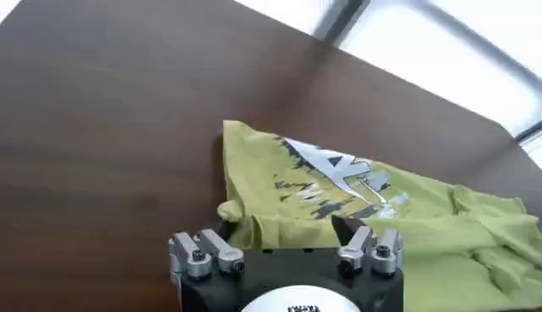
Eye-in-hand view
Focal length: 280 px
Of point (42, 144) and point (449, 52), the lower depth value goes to point (42, 144).
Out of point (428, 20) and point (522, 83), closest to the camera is point (428, 20).
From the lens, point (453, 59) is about 92.1 cm away.
